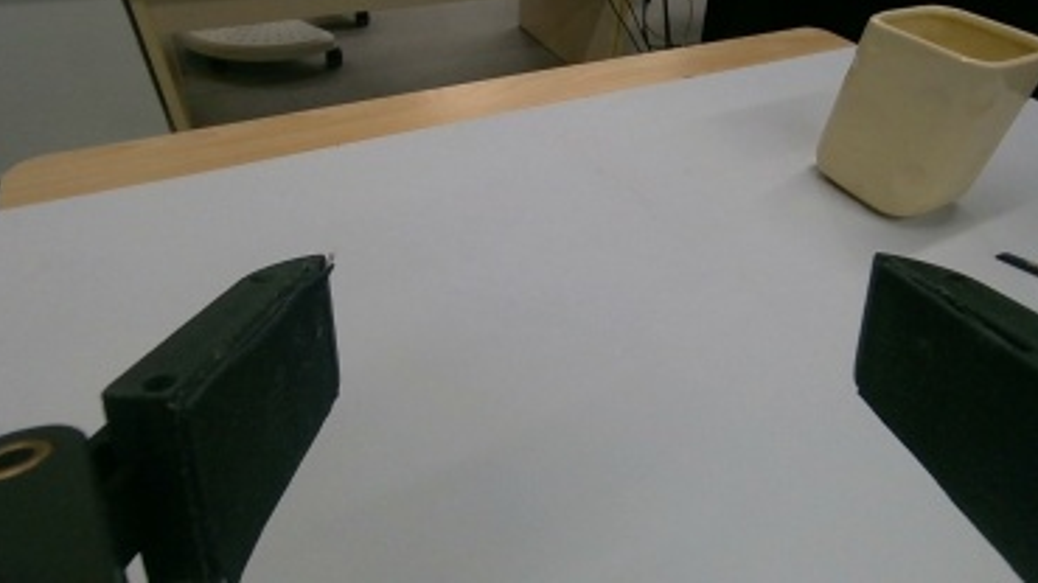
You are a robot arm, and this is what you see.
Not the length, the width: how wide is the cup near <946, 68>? Probably around 9.4 centimeters.
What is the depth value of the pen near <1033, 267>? 36.1 centimeters or so.
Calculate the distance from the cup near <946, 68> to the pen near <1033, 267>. About 13.6 centimeters apart.
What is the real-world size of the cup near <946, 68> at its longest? Maybe 13.5 centimeters.
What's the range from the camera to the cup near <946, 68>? Its depth is about 32.9 centimeters.
